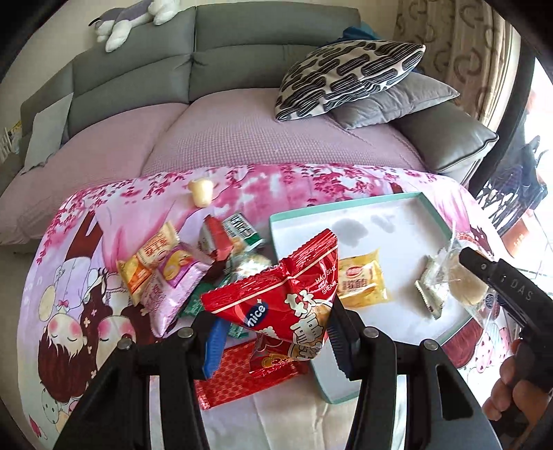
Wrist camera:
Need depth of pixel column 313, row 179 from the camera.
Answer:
About 36 centimeters
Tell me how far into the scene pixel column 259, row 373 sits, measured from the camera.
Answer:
About 12 centimeters
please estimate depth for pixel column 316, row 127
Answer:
About 46 centimeters
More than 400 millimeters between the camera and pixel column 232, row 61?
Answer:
Yes
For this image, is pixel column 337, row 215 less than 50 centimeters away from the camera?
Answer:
Yes
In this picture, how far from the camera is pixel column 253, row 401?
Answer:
About 17 centimeters
